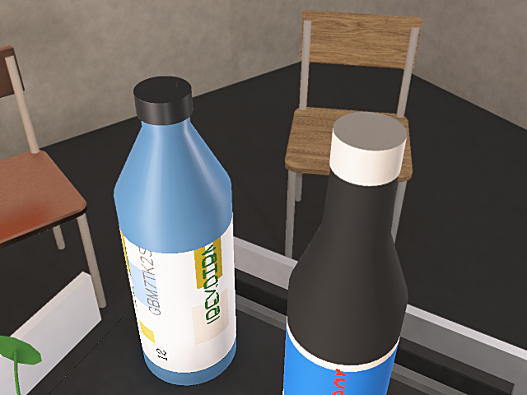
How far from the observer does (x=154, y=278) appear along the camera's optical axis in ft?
1.149

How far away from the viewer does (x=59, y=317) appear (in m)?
1.108

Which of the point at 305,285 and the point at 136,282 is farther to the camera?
the point at 136,282

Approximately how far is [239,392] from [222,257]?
111 millimetres

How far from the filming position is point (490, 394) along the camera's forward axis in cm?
43.7

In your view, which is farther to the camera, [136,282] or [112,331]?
[112,331]

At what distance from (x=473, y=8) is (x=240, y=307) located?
118.80 inches

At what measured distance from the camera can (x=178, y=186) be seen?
319 mm

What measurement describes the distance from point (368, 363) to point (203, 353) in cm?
14.0

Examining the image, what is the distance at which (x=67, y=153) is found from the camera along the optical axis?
290.6cm

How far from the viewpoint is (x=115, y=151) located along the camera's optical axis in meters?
2.927

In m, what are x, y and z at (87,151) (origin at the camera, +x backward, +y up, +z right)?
(-2.925, 0.229, -0.865)

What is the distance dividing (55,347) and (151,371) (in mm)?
788

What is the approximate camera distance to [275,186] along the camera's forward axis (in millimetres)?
2711

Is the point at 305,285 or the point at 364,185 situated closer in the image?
the point at 364,185

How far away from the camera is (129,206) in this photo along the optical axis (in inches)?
12.88

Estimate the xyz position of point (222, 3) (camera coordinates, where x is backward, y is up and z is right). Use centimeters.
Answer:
(-316.2, 103.1, -21.7)

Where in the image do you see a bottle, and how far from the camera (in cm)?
(178, 239), 32.9 cm
